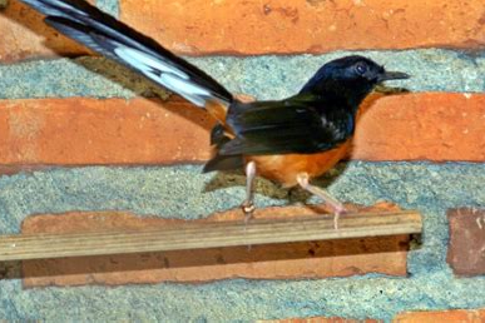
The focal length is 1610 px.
the red brick at <207, 261> tip-to-tip length:
8.7 in.
depth to the bird:
34.1 in.
the red brick at <207, 261> camera distance:
37.5 in.
